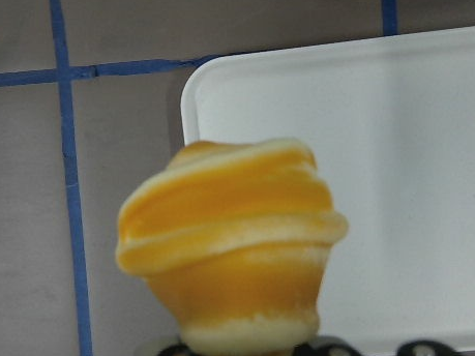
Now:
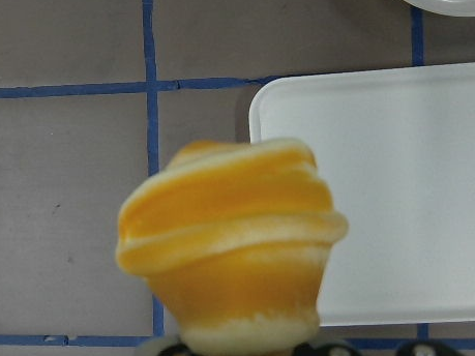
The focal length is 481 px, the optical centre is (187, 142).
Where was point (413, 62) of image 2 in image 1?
[384, 31]
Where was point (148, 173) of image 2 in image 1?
[65, 180]
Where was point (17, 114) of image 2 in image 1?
out of view
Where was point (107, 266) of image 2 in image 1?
[21, 294]
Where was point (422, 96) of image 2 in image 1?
[396, 73]
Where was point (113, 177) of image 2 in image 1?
[23, 187]
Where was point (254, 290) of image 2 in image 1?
moved
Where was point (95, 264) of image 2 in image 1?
[8, 292]
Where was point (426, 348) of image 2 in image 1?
on the gripper
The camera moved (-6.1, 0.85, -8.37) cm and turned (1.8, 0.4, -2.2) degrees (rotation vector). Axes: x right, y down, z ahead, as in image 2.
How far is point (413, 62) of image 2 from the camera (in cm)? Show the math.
Match in image 1: (384, 31)
Lens distortion: small
Without the rotation = (384, 31) rotated by (-1.8, -0.4, 2.2) degrees = (383, 55)
Shift in x = 383 - 413 = -30 px
Pixels from centre = 383 - 187 = 196 px
Depth = (focal length · move right - pixels from centre · move ahead) / shift = (481 · (-6.1) - 196 · (-8.37)) / (-30) = (-2934.1 - (-1640.52)) / (-30) = -1293.58 / (-30) = 43.1 cm
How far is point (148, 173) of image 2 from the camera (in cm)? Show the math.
Match in image 1: (65, 180)
Lens distortion: small
Without the rotation = (65, 180) rotated by (-1.8, -0.4, 2.2) degrees = (59, 191)
Shift in x = 59 - 148 = -89 px
Pixels from centre = 59 - 187 = -128 px
Depth = (focal length · move right - pixels from centre · move ahead) / shift = (481 · (-6.1) - (-128) · (-8.37)) / (-89) = (-2934.1 - 1071.36) / (-89) = -4005.46 / (-89) = 45.0 cm
